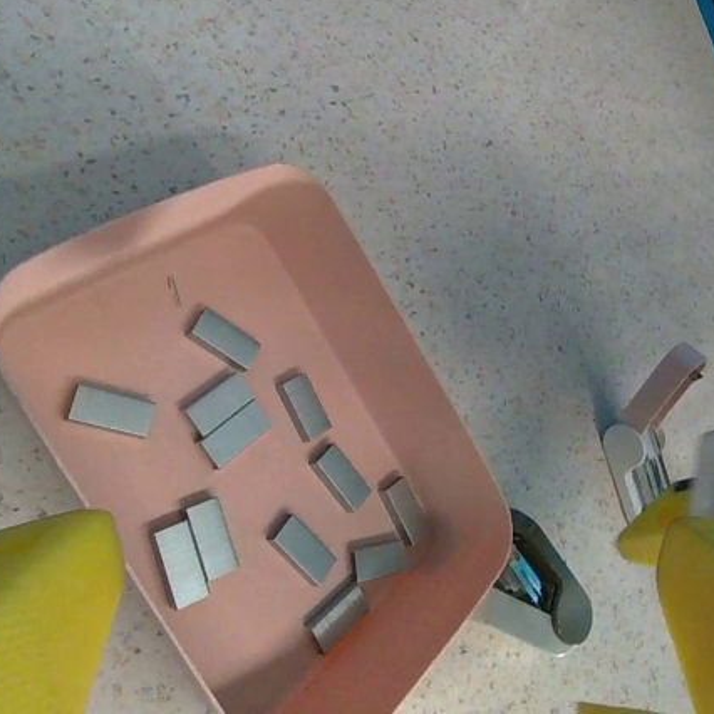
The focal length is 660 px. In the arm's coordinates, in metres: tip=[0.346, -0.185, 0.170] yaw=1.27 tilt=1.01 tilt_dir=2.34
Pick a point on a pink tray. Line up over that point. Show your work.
Pink tray: pixel (257, 245)
Where the gripper would land: (97, 551)
Offset right in the picture: about 0.045 m
Offset up in the picture: about 0.122 m
Picture right, in the arm's axes = (cos(yaw), sin(yaw)) = (cos(1.27), sin(1.27)) = (0.296, 0.955)
Picture up, in the arm's axes = (-sin(yaw), cos(yaw)) = (-0.955, 0.296)
Move = offset right * picture right + offset up * picture up = 0.045 * (0.296, 0.955) + 0.122 * (-0.955, 0.296) = (-0.103, 0.079) m
Goal = tip + move = (0.346, -0.185) + (-0.103, 0.079) = (0.243, -0.106) m
Length of the move = sqrt((-0.103)^2 + 0.079^2) = 0.130 m
Lined up before the move (within 0.02 m)? 0.130 >= 0.02, so no
